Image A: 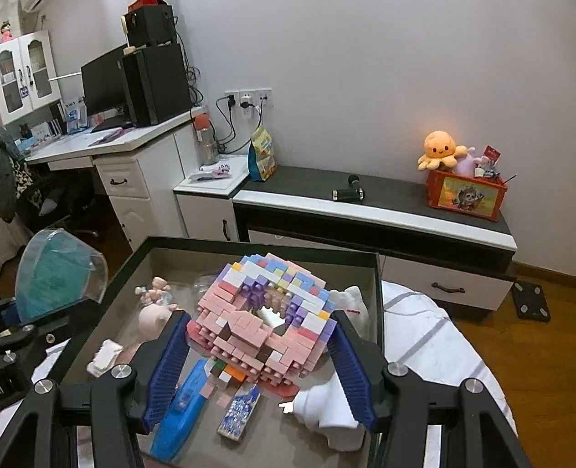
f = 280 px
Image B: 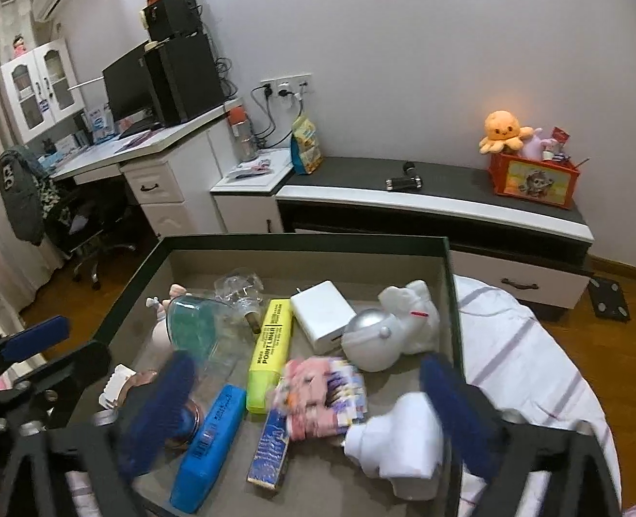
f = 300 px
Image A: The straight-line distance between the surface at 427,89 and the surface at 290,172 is 0.75 meters.
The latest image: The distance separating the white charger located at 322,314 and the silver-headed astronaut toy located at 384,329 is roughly 0.06 meters.
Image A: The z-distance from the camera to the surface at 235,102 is 1.25 meters.
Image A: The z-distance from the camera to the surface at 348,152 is 1.24 meters.
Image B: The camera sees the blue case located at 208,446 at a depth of 0.16 meters.
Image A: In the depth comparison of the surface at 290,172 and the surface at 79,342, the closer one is the surface at 79,342.
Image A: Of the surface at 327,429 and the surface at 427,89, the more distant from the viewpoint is the surface at 427,89.
